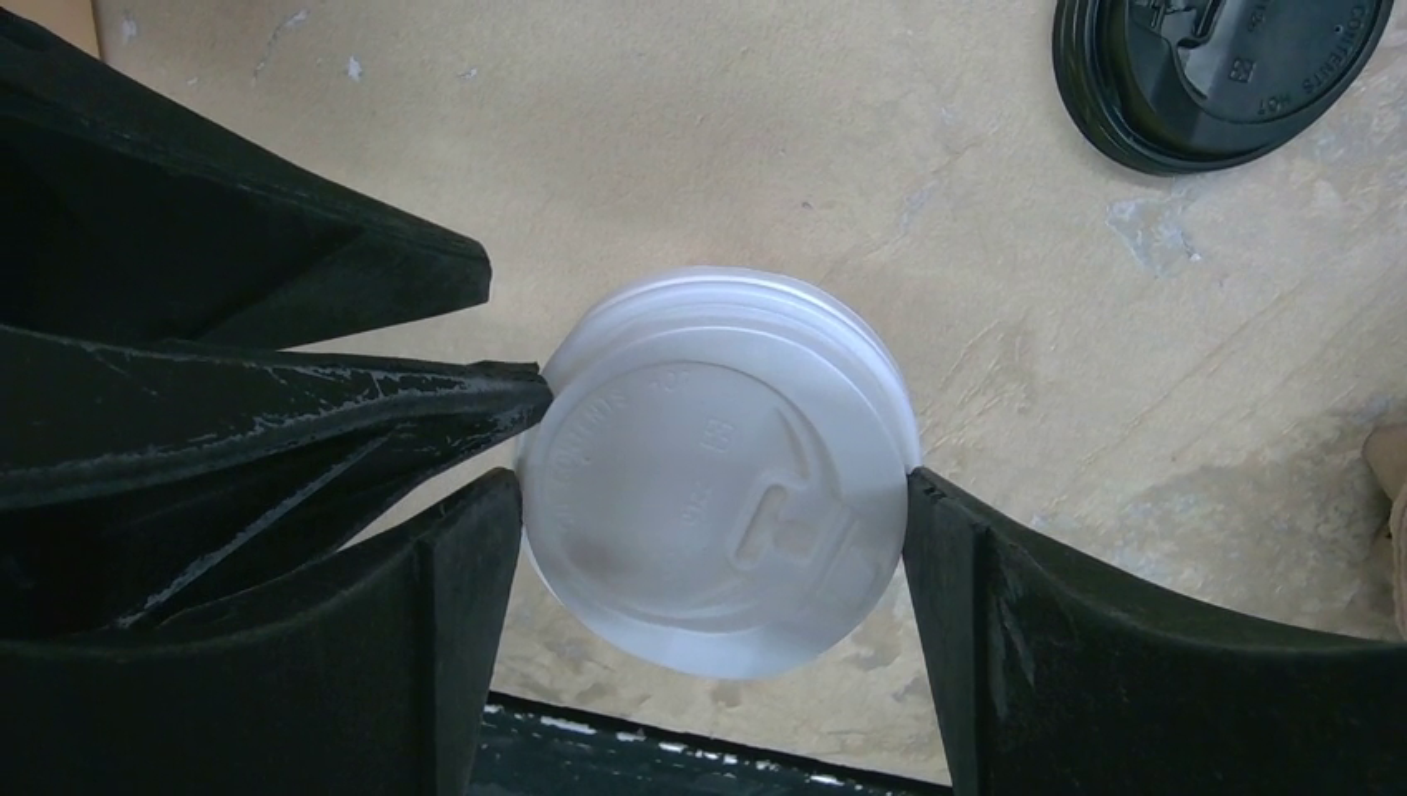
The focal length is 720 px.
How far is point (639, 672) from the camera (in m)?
0.304
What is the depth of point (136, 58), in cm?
23.0
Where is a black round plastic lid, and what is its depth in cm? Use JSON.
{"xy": [1198, 78], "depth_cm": 20.7}
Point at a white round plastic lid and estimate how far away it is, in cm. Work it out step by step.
Location: (720, 451)
Edge pixels: (675, 668), (756, 272)
Span in the image = sqrt((756 - 675)^2 + (668 - 272)^2) = 404 px
Actual span: about 8.5 cm
Distance = focal length * actual span / span in the image = 720 * 8.5 / 404 = 15.1 cm
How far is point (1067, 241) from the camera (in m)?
0.245
